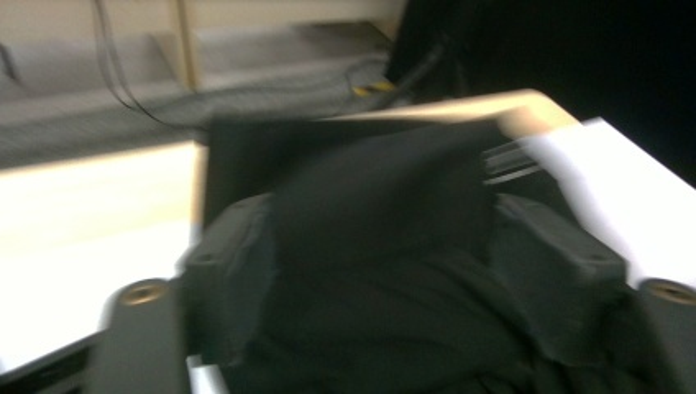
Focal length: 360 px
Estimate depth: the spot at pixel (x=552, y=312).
2.9 inches
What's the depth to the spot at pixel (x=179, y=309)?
2.5 inches
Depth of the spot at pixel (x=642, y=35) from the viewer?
31.4 inches
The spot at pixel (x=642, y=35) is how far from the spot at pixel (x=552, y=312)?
40.6 inches
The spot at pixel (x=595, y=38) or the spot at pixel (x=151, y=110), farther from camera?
The spot at pixel (x=151, y=110)
